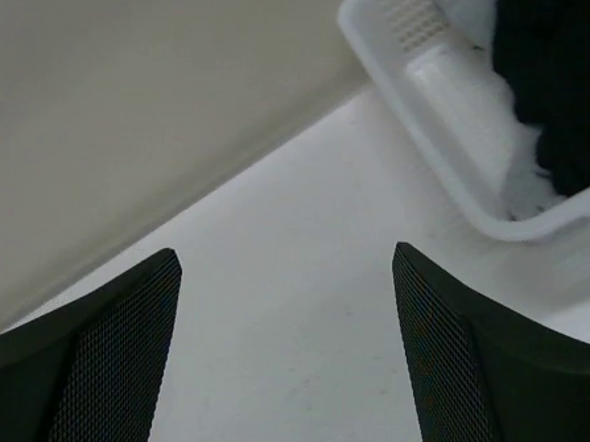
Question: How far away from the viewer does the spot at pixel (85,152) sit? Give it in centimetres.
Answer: About 62.0 centimetres.

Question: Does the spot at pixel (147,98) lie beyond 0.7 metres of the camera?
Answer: No

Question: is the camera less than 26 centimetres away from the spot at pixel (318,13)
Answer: No

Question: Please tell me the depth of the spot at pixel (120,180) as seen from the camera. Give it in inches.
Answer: It's roughly 26.3 inches from the lens.

